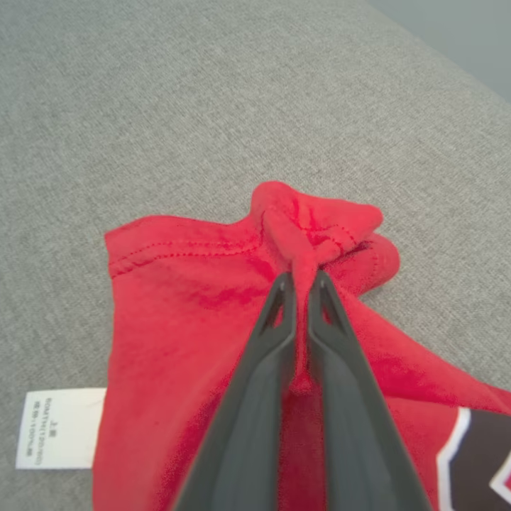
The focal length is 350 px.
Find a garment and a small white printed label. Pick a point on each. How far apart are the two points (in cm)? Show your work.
Garment: at (195, 268), depth ≈ 13.6 cm
Small white printed label: at (63, 412), depth ≈ 12.6 cm
Gap across the image ≈ 7.0 cm
Depth gap = 13.6 - 12.6 = 1.0 cm
Distance = √(gap across the image² + depth gap²) = √(7.0² + 1.0²) = 7.1 cm
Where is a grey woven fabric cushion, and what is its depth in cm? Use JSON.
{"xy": [47, 119], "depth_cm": 18.2}
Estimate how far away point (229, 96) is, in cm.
19.6
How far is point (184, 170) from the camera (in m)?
0.171
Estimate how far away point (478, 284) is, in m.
0.157
